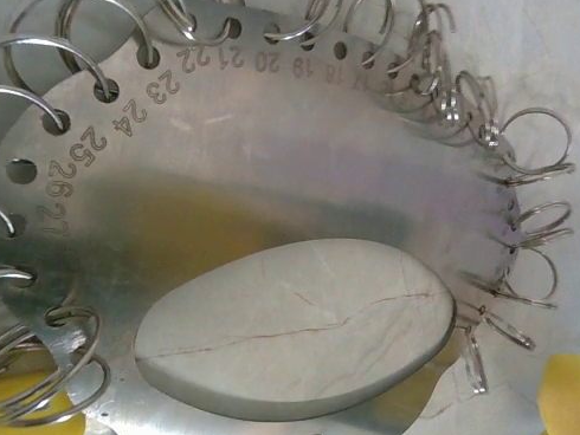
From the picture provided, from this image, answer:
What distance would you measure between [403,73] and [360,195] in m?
0.035

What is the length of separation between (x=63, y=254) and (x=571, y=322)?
23.2cm

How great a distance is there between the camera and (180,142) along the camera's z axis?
0.092m

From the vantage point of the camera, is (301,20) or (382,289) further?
(382,289)

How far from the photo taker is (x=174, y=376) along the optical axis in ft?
0.337

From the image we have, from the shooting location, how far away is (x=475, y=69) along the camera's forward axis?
0.465ft

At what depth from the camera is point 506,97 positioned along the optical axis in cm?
15.4

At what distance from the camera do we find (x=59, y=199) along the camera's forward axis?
0.266 feet

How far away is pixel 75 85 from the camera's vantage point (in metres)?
0.079

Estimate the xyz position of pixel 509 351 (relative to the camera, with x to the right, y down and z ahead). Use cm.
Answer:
(9.2, 5.6, 19.3)

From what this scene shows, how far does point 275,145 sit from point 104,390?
0.203 feet

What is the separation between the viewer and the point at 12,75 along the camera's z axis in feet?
0.244

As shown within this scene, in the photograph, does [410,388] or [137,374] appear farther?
[410,388]

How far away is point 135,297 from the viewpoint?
93mm

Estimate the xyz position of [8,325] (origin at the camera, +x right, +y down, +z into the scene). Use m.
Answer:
(-0.049, 0.019, 0.082)

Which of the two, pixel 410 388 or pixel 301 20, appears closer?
pixel 301 20

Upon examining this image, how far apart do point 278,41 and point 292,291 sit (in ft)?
0.195

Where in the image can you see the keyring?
(223, 36)
